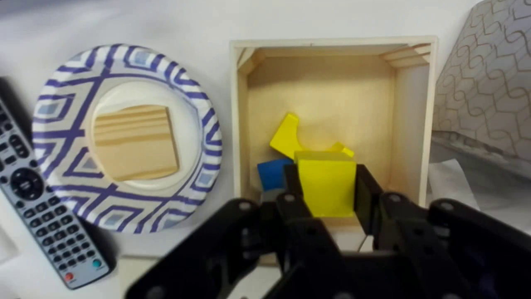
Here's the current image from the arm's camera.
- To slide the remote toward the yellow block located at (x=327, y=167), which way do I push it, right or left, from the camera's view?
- Right.
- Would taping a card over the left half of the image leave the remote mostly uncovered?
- No.
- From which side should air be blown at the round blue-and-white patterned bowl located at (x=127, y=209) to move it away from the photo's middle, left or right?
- Right.
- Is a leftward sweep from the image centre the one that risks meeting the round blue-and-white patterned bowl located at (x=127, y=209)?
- Yes.
